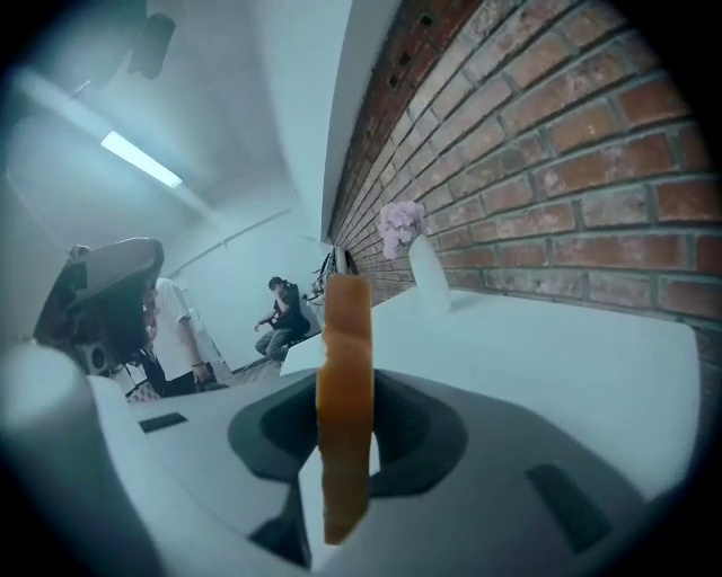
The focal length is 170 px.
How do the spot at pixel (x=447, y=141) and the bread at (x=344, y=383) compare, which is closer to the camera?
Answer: The bread at (x=344, y=383).
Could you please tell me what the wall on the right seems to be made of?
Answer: The wall on the right seems to be made of bricks.
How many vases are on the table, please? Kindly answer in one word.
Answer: One
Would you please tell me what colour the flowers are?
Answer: The flowers are a pale pinkish purple.
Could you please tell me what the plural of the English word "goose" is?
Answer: The plural of "goose" is "geese".
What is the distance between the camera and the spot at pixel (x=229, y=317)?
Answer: Approximately 228 centimeters.
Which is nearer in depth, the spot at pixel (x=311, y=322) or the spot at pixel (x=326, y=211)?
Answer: The spot at pixel (x=326, y=211).
